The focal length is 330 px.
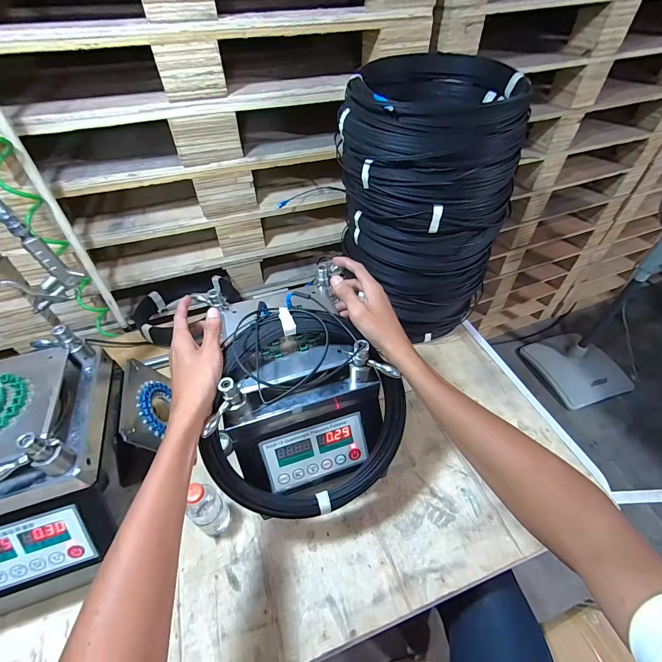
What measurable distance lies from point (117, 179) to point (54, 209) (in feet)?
0.446

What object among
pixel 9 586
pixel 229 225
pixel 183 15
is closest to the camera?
pixel 9 586

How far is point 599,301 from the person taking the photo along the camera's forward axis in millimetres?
1937

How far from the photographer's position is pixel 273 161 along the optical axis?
2.647 ft

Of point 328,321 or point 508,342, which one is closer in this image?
point 328,321

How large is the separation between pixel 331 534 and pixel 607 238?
68.09 inches

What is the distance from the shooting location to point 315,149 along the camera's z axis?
2.684 ft

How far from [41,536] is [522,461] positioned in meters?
0.588

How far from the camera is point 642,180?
1315 millimetres

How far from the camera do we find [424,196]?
0.533 m

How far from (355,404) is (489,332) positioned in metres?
1.490

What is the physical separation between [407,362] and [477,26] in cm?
81.1

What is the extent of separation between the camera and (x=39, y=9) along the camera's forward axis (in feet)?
2.735

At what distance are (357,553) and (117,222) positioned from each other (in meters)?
0.896

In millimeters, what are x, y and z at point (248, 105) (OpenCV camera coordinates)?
(-173, -474, 705)

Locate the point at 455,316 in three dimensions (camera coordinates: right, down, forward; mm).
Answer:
(299, -34, 802)

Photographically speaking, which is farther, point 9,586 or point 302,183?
point 302,183

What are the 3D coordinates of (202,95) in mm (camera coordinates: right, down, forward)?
(-257, -471, 669)

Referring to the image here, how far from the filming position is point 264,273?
3.507 feet

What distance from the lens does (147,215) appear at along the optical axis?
32.94 inches

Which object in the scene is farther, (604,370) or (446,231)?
(604,370)

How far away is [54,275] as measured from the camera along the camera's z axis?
0.534 meters

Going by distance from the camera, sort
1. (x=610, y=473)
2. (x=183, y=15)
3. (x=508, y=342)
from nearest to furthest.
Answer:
(x=183, y=15) → (x=610, y=473) → (x=508, y=342)
